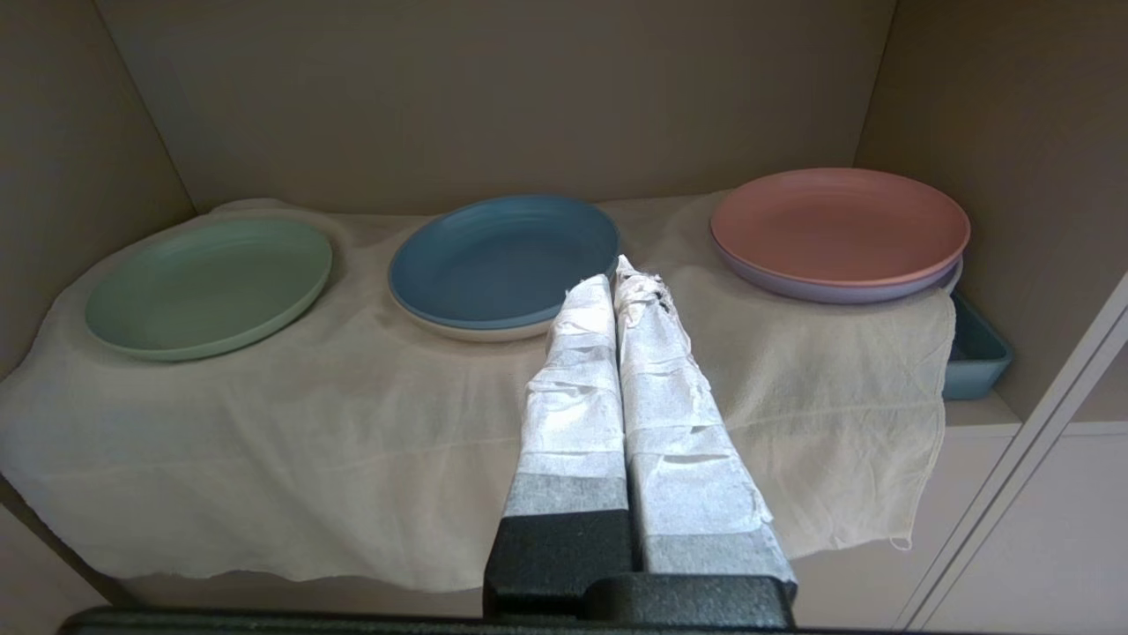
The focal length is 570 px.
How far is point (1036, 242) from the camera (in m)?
0.408
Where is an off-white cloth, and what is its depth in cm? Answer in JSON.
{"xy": [303, 457], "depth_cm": 41.4}
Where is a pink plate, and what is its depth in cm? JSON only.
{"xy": [828, 226], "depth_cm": 50.9}
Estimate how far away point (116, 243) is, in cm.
55.1
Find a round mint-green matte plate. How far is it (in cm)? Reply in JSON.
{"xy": [213, 287], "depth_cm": 50.2}
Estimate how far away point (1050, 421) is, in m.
0.432
